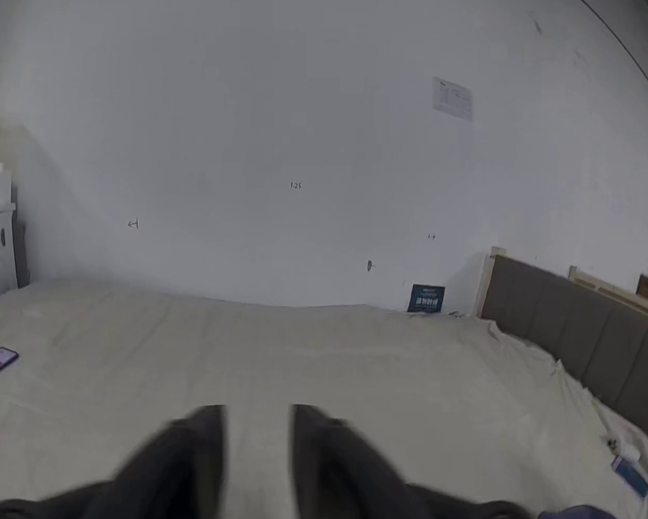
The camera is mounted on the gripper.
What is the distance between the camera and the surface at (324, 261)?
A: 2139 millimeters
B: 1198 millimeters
B
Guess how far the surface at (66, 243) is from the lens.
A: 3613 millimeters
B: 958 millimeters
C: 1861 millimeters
B
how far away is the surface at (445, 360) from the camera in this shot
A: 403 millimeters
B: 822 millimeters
B
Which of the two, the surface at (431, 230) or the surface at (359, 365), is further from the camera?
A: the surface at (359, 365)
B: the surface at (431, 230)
B
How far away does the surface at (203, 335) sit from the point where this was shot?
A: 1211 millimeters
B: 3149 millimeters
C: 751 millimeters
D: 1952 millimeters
C
